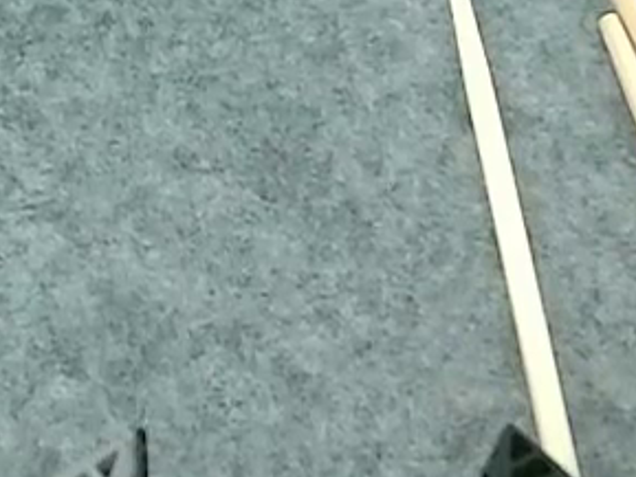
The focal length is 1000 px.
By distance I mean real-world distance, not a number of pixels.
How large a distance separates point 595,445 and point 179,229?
0.082 meters

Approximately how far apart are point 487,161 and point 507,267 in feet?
0.075

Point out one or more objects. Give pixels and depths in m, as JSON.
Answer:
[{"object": "single chopstick", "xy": [507, 225], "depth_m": 0.192}]

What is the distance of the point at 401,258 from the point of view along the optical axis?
0.187 m

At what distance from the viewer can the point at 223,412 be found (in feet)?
0.539

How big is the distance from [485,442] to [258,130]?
0.072m

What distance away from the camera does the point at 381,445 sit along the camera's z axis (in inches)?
6.60

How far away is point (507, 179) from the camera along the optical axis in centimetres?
19.7

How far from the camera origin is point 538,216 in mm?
198

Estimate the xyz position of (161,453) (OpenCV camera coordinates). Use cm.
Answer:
(-2.5, 3.5, 15.8)

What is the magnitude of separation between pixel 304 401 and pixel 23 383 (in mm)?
47

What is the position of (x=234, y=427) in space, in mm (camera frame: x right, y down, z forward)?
(-14, 31, 163)

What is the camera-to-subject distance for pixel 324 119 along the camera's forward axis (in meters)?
0.198

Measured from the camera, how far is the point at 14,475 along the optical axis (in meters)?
0.151

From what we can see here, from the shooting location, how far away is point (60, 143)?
18.3 centimetres
